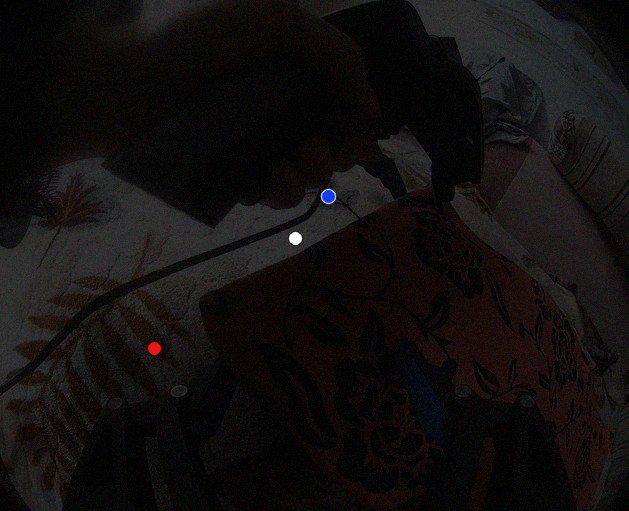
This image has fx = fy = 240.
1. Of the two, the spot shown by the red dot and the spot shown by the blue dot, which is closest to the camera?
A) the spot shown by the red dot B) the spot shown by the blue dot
A
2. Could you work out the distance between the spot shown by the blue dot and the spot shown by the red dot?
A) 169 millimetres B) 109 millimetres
A
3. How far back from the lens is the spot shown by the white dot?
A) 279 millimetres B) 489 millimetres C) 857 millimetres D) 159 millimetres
D
